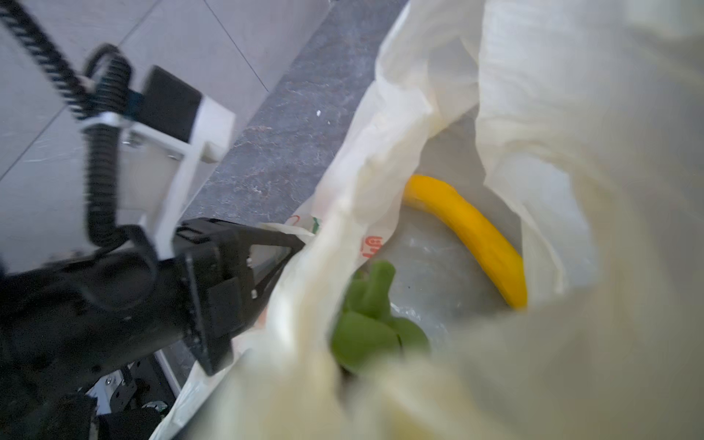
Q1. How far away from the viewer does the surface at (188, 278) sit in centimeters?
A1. 11.7 cm

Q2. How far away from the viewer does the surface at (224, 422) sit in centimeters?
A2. 6.3 cm

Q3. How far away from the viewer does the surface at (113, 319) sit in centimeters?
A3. 11.0 cm

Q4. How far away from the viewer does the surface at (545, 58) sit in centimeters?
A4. 7.7 cm

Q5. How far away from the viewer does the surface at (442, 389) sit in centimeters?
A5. 7.2 cm

